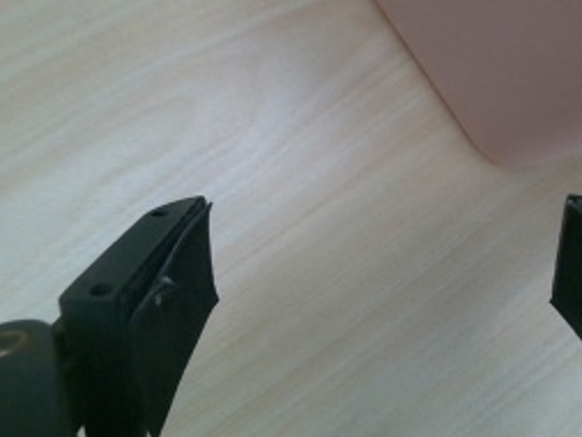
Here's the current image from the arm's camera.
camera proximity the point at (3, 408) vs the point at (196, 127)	the point at (3, 408)
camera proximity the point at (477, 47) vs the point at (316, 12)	the point at (477, 47)
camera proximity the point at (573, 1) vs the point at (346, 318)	the point at (573, 1)
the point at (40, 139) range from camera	0.186 meters
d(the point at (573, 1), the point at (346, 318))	0.131 meters
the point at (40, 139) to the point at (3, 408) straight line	0.149 meters
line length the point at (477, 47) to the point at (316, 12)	0.069 meters
